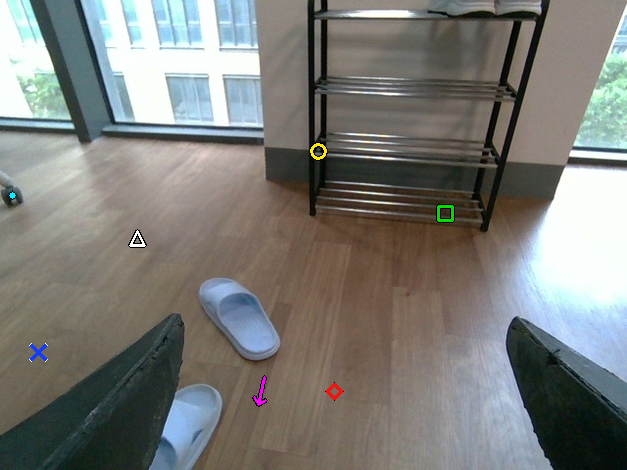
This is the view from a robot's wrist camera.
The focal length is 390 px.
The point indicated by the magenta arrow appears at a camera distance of 26 inches.
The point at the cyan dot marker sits 48 inches from the camera.
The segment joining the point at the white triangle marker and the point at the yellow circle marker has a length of 23 inches.
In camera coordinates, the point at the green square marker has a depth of 47 inches.
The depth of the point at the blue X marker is 29 inches.
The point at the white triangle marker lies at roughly 42 inches from the camera.
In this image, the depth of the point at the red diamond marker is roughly 26 inches.
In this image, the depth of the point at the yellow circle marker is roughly 48 inches.
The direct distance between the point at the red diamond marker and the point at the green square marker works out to 28 inches.
